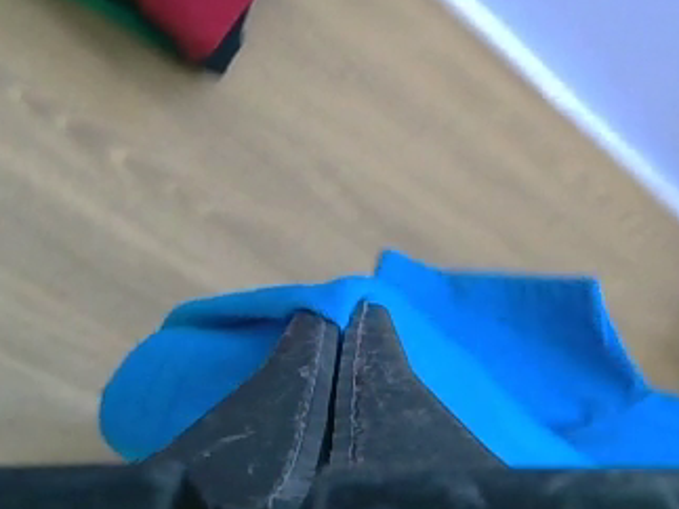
the point at (x=139, y=329) camera distance ... 17.5 inches
nearer item, the point at (x=307, y=247) vs the point at (x=15, y=91) ... the point at (x=15, y=91)
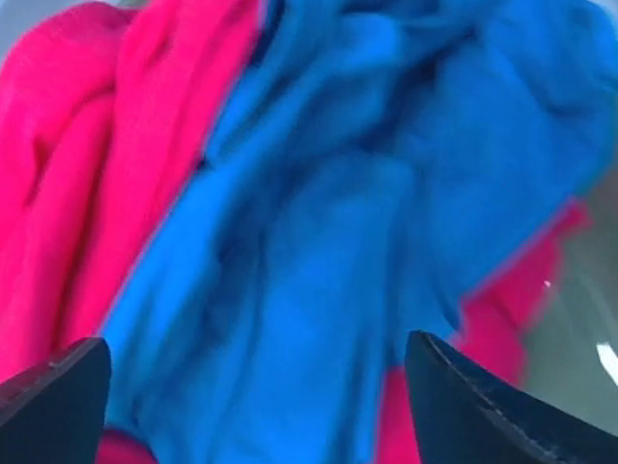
the point at (x=291, y=384) camera distance ... 9.0 inches
nearer item, the point at (x=53, y=297) vs the point at (x=490, y=426) ... the point at (x=490, y=426)
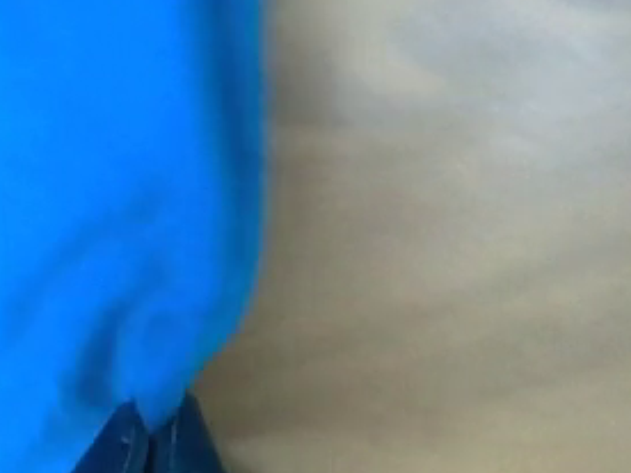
the point at (x=49, y=263) camera distance ... 5.1 inches
nearer item, the point at (x=296, y=113) vs the point at (x=449, y=405) ... the point at (x=296, y=113)
